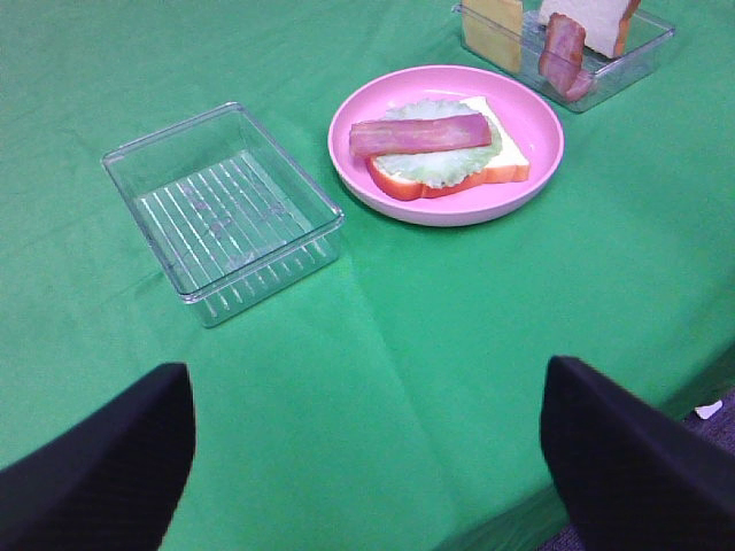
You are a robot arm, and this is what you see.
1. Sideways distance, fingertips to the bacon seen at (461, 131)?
91 millimeters right
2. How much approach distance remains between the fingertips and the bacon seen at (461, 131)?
407 millimeters
